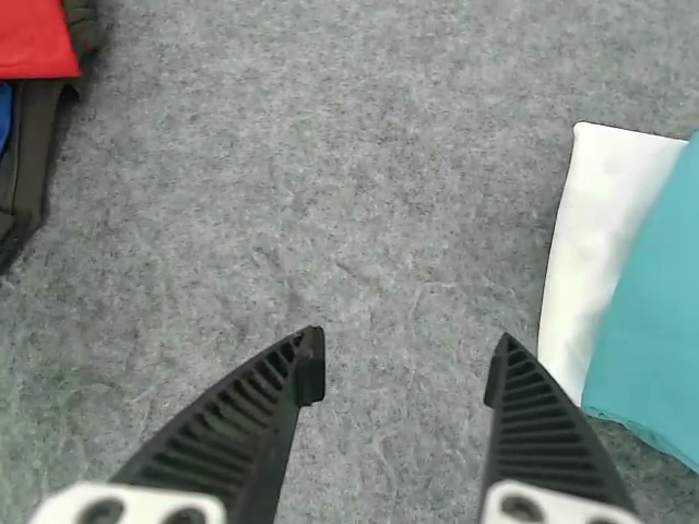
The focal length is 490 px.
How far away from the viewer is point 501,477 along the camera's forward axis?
82mm

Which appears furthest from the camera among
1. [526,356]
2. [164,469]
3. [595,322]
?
[595,322]

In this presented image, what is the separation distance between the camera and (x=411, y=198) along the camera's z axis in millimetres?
268

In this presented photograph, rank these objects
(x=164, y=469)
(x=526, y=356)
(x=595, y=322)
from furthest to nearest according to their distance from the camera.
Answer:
(x=595, y=322) → (x=526, y=356) → (x=164, y=469)

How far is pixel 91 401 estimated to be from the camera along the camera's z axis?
0.270m

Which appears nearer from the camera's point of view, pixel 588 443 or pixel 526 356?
pixel 588 443

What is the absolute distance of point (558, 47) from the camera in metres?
0.270

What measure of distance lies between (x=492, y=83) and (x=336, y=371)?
0.580 ft

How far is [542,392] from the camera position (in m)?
0.103

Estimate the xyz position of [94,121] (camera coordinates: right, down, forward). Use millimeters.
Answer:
(-151, -82, 302)

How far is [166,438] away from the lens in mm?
89

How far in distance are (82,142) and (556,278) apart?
27.8 centimetres

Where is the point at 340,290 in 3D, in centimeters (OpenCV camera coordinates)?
(-0.2, 1.8, 26.5)

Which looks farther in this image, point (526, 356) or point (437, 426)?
point (437, 426)

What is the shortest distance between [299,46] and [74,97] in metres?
0.143

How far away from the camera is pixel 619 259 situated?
228 mm

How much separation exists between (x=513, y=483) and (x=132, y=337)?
241 millimetres

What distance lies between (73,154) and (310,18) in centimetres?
16.3

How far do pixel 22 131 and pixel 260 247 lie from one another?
0.153m

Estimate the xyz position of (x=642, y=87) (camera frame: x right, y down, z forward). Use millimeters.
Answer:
(156, -88, 260)

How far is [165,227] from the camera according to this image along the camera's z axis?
0.285m

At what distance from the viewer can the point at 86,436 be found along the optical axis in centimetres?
26.7
